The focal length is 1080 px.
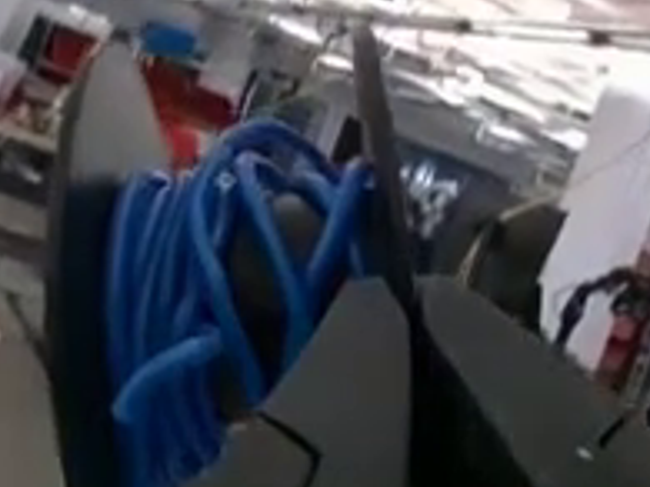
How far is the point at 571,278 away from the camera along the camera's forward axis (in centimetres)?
404.2

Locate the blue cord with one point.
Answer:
(201,271)

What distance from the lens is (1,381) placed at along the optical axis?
4.361m

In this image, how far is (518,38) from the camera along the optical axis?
520.1cm

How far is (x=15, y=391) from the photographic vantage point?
4.296 metres

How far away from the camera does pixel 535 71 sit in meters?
5.245

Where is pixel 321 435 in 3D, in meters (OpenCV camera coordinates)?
(0.000, 0.012, 0.070)

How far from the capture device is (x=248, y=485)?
0.064 m

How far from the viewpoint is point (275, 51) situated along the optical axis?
539.8 cm

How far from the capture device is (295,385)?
77mm

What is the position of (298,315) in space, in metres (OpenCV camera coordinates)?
(-0.003, 0.007, 0.117)
